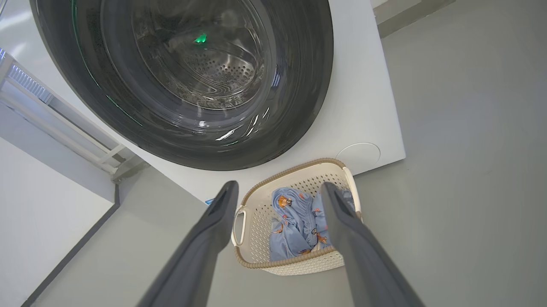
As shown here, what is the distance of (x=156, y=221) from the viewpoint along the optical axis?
100.2 centimetres

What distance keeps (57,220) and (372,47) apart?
6.042 feet

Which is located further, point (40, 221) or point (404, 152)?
point (40, 221)

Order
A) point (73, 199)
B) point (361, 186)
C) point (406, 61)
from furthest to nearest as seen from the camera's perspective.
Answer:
point (73, 199)
point (406, 61)
point (361, 186)

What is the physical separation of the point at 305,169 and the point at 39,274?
6.272 feet

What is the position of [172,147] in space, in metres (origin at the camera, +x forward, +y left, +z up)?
(0.473, 0.222, 0.012)

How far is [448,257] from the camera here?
1.187 feet

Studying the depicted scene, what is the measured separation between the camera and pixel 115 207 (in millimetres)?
1407

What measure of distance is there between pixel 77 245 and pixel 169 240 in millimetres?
1052

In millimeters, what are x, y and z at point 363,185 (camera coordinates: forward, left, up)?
(546, -234, -84)

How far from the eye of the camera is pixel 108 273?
0.919 meters

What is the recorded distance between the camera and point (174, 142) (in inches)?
18.43

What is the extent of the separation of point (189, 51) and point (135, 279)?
85.2 centimetres

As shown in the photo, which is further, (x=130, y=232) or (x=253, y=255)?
(x=130, y=232)

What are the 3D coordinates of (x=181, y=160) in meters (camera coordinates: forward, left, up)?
(0.490, 0.209, -0.016)

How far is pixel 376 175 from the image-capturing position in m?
0.543

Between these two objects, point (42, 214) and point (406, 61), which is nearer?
point (406, 61)

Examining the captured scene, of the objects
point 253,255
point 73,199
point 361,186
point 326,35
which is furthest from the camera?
point 73,199

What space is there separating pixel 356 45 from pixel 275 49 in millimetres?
130

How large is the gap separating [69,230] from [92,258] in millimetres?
372

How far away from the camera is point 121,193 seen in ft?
5.109

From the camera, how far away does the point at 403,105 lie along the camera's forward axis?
0.649 metres

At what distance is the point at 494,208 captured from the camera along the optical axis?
36.7cm
